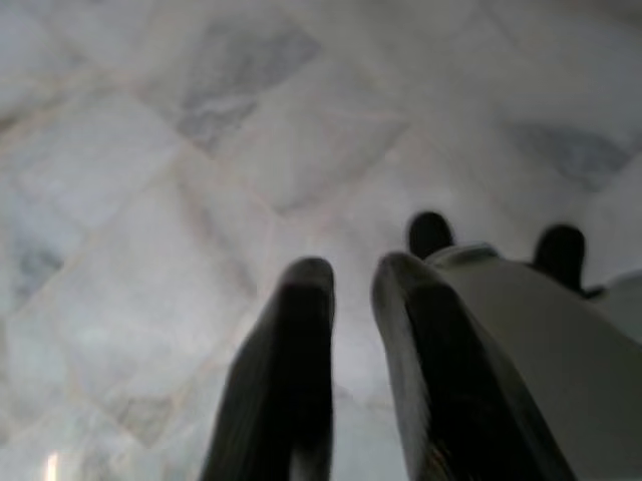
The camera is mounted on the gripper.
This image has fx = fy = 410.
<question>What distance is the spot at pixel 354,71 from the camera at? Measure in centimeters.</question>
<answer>63.8</answer>
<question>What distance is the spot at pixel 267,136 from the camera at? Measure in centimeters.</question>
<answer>65.9</answer>
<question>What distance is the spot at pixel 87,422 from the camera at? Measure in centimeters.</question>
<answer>73.1</answer>
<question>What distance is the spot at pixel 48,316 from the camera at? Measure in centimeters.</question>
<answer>72.5</answer>
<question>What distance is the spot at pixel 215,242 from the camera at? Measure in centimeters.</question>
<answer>68.2</answer>
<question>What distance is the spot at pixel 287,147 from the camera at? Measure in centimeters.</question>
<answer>65.7</answer>
